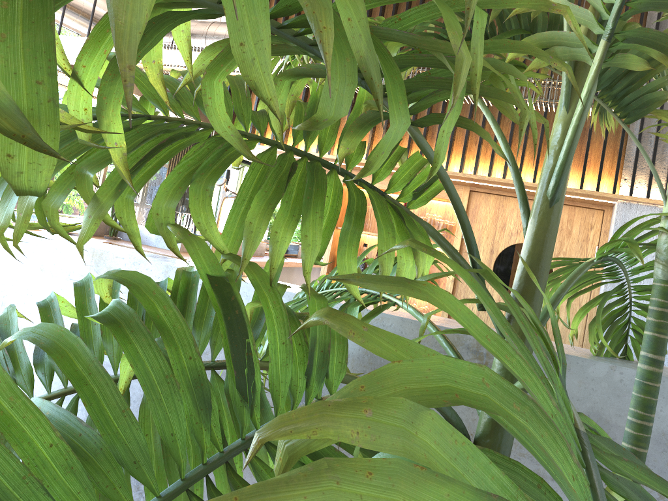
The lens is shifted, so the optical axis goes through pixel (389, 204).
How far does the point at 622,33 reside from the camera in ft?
3.58

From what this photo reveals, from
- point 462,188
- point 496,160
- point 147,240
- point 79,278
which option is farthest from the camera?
point 147,240

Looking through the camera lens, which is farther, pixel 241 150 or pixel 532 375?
pixel 241 150

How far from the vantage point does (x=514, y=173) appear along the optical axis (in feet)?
4.57

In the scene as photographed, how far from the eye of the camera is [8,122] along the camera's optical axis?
33cm

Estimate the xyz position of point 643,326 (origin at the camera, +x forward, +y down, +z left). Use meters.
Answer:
(2.36, 0.50, -1.04)

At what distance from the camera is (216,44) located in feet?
3.09

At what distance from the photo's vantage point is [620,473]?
0.68 meters

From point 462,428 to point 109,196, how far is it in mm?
876

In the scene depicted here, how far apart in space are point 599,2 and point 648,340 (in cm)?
91

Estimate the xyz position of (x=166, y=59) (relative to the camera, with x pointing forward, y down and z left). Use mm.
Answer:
(3593, -900, 1386)

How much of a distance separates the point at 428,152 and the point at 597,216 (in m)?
3.49

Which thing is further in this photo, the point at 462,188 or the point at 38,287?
the point at 462,188

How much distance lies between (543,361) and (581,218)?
3813mm

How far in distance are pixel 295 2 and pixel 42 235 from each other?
3.15 meters

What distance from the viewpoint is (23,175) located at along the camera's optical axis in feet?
1.24

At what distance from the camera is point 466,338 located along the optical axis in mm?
2398

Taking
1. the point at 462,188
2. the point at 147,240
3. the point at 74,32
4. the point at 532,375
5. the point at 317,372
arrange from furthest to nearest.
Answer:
the point at 74,32, the point at 147,240, the point at 462,188, the point at 317,372, the point at 532,375

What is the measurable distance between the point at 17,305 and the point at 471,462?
3497mm

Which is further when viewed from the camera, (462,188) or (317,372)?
(462,188)

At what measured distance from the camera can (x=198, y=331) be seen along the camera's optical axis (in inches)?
47.0

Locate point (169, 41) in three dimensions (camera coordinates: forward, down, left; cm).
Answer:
(806, -226, 306)

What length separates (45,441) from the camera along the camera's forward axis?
0.63 metres
